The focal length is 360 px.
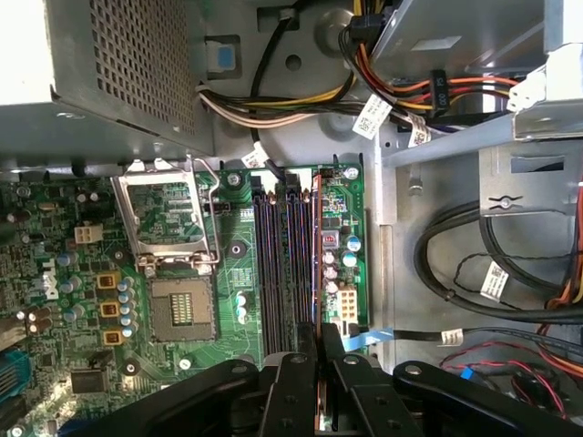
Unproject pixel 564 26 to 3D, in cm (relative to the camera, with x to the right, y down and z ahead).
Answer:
(5.3, -3.8, 6.9)

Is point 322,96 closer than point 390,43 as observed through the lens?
No

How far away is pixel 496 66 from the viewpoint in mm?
200

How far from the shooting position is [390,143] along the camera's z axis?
0.733 feet

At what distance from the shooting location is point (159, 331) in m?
0.231

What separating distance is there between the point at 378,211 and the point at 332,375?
135 mm

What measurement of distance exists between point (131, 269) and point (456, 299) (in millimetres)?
208

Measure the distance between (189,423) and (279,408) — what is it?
24mm

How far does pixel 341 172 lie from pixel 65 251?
180mm

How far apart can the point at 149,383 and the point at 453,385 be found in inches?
8.14

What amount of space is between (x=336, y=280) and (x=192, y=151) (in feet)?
0.370

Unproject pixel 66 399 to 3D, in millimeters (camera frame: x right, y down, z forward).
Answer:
(-151, 119, 239)

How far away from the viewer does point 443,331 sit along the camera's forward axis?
246 mm

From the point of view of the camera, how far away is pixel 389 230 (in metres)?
0.238

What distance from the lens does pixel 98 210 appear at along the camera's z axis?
0.735 feet

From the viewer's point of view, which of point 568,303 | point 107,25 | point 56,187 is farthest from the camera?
point 56,187

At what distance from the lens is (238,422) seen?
10.4cm

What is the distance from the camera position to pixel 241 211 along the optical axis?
224 mm

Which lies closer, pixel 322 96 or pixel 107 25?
pixel 107 25

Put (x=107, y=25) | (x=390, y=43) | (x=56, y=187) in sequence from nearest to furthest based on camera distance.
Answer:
1. (x=107, y=25)
2. (x=390, y=43)
3. (x=56, y=187)

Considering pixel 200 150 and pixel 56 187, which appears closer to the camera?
pixel 200 150

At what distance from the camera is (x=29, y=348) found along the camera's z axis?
0.772 ft

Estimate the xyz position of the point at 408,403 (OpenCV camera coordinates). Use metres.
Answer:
(0.033, 0.051, 0.100)
